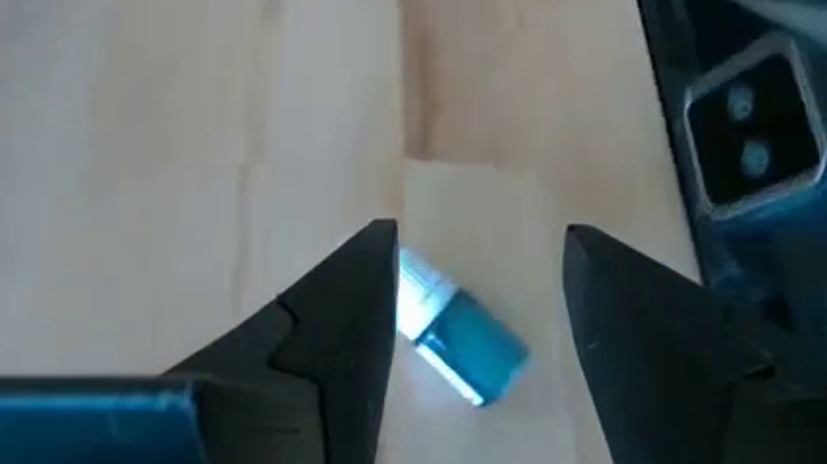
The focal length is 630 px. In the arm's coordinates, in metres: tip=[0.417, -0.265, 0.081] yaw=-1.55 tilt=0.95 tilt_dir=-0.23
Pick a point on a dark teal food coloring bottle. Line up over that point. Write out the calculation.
Dark teal food coloring bottle: pixel (463, 342)
Spot straight below the gripper: (411, 329)
Error right in the image ≈ 0.013 m
Error up in the image ≈ -0.002 m
Image right, in the arm's axes = (cos(yaw), sin(yaw)) = (cos(-1.55), sin(-1.55)) = (0.021, -1.000)
Image up, in the arm's axes = (-sin(yaw), cos(yaw)) = (1.000, 0.021)
Move = error right · image right + error up · image up = 0.013 · (0.021, -1.000) + (-0.002) · (1.000, 0.021) = (-0.002, -0.013) m
Goal = tip + move = (0.417, -0.265) + (-0.002, -0.013) = (0.415, -0.278) m
Length of the move = √((-0.002)² + (-0.013)²) = 0.013 m
Lined up before the move (within 0.02 m)? 0.013 < 0.02, so yes
